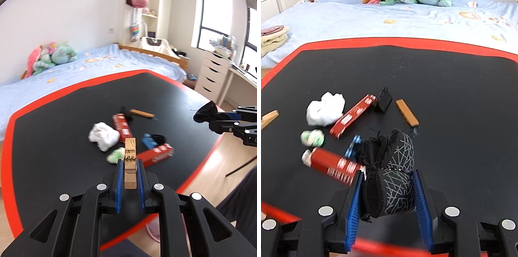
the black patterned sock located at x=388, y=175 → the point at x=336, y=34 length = 33.2 inches
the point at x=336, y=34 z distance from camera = 30.3 inches
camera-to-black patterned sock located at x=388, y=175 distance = 3.9 inches
